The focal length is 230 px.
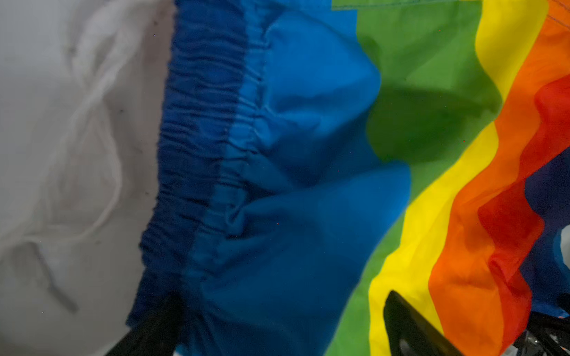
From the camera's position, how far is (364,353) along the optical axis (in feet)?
0.476

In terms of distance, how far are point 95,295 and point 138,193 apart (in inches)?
1.44

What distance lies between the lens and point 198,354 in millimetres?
93

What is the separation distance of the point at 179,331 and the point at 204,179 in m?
0.058

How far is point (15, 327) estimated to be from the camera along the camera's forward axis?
7.4cm

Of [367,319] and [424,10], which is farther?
[367,319]

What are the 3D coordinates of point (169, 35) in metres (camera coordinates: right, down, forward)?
(-0.038, -0.044, 0.075)

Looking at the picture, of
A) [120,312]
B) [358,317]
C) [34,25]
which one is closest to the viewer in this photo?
[34,25]

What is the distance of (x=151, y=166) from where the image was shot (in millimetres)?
82

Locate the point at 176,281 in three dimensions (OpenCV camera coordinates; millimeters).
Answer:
(-41, 36, 89)

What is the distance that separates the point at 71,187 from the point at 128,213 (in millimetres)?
18

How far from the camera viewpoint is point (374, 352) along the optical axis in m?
0.149

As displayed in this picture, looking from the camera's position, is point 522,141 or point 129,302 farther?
point 522,141

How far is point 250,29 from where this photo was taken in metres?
0.078

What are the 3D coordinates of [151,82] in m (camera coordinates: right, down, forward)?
(-0.045, -0.030, 0.076)

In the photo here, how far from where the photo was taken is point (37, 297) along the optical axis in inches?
2.94

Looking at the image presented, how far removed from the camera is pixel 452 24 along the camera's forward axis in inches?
4.41

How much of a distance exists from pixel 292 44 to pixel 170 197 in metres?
0.068

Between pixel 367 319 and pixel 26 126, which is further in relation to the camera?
pixel 367 319

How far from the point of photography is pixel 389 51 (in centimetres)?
10.2

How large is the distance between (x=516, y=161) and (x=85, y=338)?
0.274 meters

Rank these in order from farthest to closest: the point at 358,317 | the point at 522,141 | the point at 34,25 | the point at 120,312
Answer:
the point at 522,141, the point at 358,317, the point at 120,312, the point at 34,25

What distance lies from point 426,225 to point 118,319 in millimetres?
165
